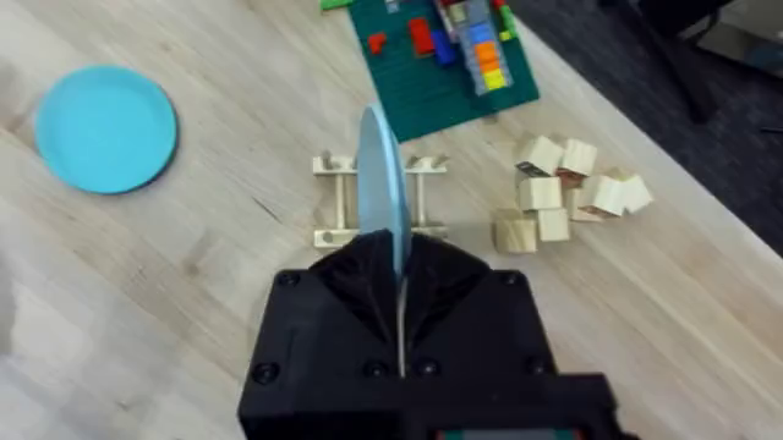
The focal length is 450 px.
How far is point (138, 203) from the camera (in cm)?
40.3
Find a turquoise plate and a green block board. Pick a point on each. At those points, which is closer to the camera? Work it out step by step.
Turquoise plate: pixel (105, 128), depth ≈ 39.9 cm
Green block board: pixel (442, 72), depth ≈ 44.8 cm
Comparison: 39.9 < 44.8
Closer to the camera: turquoise plate
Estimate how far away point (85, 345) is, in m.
0.389
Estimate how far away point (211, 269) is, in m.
0.408
